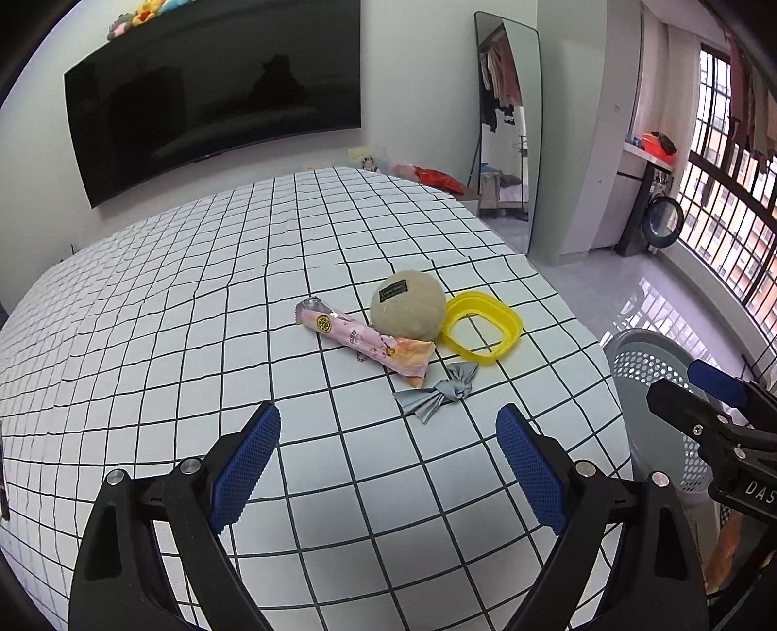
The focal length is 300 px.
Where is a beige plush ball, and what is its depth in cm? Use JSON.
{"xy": [406, 304], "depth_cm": 22.6}
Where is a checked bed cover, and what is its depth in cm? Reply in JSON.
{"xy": [194, 340], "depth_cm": 25.6}
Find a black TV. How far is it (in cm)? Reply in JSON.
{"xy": [213, 97], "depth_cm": 79.6}
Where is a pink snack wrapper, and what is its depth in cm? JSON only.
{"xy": [364, 342], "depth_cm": 22.1}
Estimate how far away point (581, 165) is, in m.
1.18
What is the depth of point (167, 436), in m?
0.18
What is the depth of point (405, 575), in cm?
13.2
